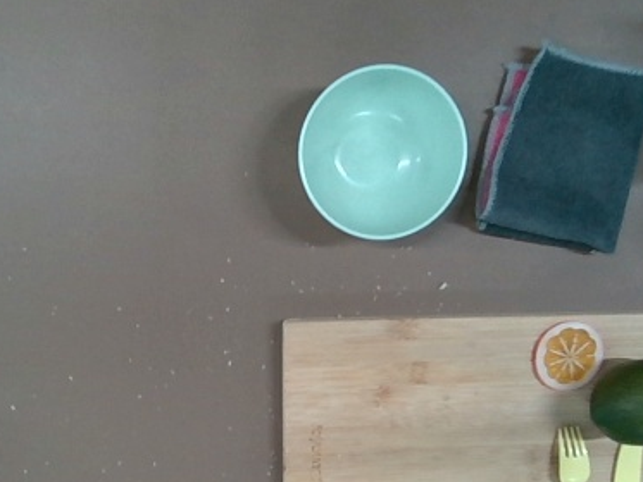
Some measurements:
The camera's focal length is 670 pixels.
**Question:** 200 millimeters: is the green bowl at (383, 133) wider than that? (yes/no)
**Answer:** No.

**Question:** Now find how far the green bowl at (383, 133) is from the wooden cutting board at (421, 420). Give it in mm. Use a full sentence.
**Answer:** The real-world distance between the wooden cutting board at (421, 420) and the green bowl at (383, 133) is approximately 231 millimeters.

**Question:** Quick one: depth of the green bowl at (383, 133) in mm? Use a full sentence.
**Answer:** From the viewpoint of this photo, the green bowl at (383, 133) is 499 millimeters away.

